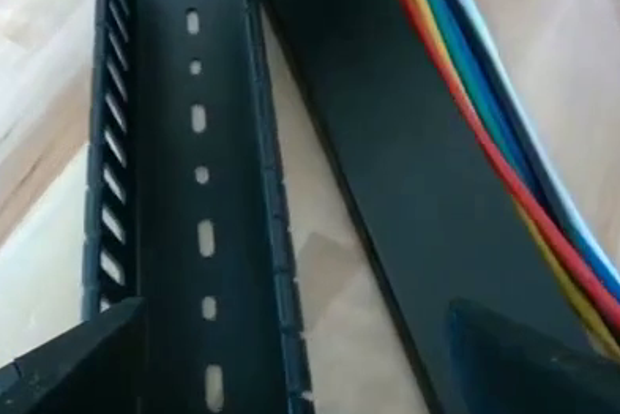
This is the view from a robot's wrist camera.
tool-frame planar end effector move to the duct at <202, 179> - left by 0.03 metres; up by 0.01 metres
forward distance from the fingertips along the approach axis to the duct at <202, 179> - 0.08 metres
